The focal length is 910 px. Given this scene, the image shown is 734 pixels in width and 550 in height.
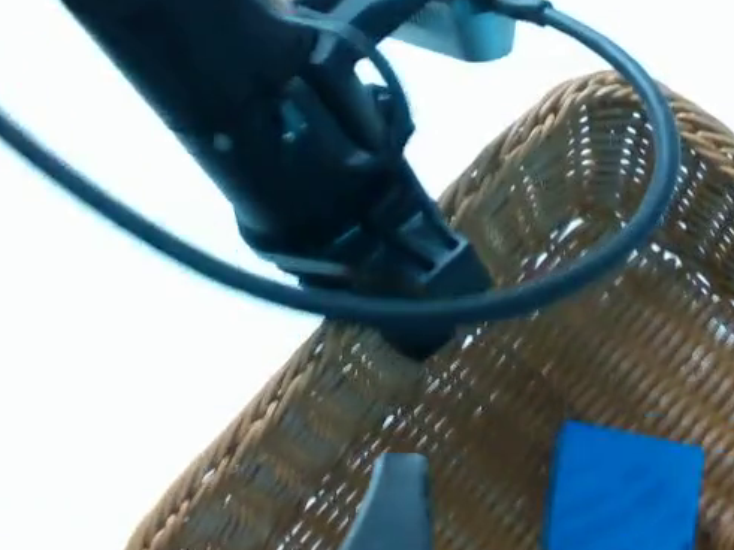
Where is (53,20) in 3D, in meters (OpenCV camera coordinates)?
(-0.213, -0.173, 0.626)

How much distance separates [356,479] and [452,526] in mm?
46

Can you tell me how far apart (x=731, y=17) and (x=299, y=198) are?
384 mm

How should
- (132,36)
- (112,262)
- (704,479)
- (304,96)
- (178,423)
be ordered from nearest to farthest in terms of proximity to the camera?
(132,36), (304,96), (704,479), (178,423), (112,262)

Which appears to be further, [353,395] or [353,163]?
[353,395]

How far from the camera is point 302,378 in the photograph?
0.366 m

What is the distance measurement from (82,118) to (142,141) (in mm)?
46

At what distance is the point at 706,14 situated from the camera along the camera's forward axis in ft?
1.813

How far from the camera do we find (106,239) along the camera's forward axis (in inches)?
21.13

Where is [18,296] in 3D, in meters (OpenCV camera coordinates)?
(-0.199, 0.012, 0.526)

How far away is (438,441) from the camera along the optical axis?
404 mm

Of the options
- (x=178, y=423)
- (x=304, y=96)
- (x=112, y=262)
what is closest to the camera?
(x=304, y=96)

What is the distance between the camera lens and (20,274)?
0.533m

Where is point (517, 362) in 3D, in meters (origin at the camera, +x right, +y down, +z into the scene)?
(0.069, 0.040, 0.413)

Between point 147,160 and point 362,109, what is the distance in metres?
0.319

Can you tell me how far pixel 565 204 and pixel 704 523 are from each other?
0.152 m

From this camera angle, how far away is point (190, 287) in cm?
51.3

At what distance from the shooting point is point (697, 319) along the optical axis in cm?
41.3

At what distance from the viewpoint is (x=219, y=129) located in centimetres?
26.1

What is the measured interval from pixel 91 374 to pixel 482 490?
0.227 meters

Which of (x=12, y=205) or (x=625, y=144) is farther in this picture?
(x=12, y=205)

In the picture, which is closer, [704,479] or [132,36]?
[132,36]

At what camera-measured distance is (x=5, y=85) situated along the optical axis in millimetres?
604
